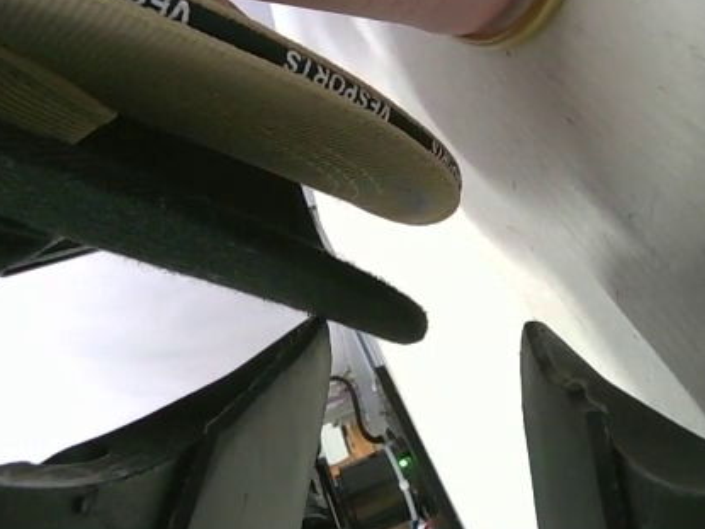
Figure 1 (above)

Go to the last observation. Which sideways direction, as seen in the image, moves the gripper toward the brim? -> left
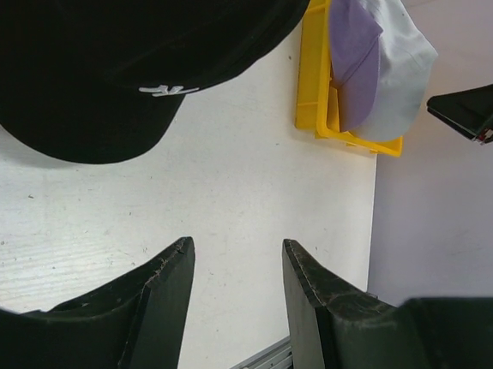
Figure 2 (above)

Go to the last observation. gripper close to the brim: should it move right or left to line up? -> right
